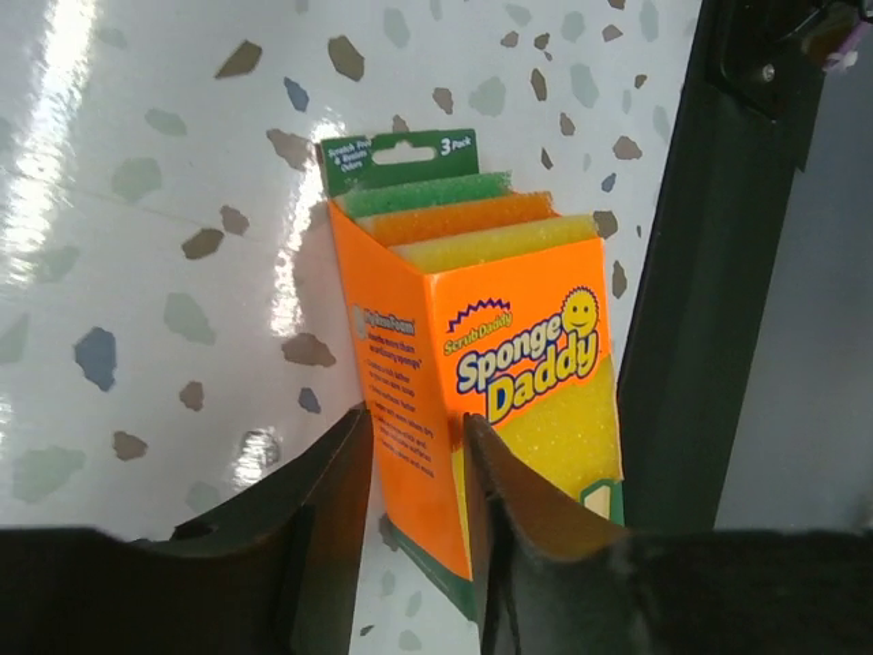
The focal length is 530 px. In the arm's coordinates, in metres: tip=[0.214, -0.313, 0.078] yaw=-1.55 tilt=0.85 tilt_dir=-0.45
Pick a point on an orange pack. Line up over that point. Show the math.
Orange pack: pixel (501, 340)
Spot straight below the gripper: (343, 378)
Error right in the image ≈ 0.027 m
Error up in the image ≈ 0.021 m
Image right, in the arm's axes = (cos(yaw), sin(yaw)) = (cos(-1.55), sin(-1.55)) = (0.021, -1.000)
Image up, in the arm's axes = (-sin(yaw), cos(yaw)) = (1.000, 0.021)
Move = error right * image right + error up * image up = 0.027 * (0.021, -1.000) + 0.021 * (1.000, 0.021) = (0.022, -0.027) m
New position = tip + move = (0.214, -0.313) + (0.022, -0.027) = (0.236, -0.340) m
Distance to move = sqrt(0.022^2 + (-0.027)^2) = 0.035 m
Lined up before moving (within 0.02 m)? 0.035 >= 0.02, so no
